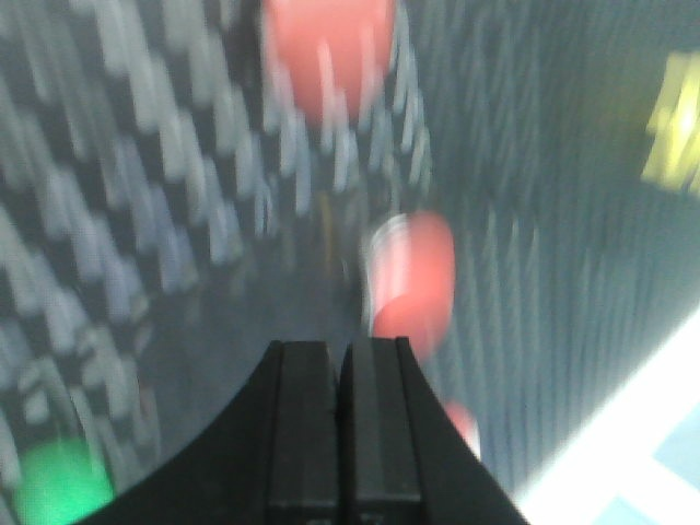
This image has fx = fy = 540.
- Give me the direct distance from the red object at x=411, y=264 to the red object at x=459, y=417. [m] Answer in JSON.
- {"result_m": 0.137}
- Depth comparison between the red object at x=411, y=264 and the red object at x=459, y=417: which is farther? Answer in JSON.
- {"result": "red object at x=459, y=417"}
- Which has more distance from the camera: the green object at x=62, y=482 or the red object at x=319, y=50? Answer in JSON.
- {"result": "green object"}
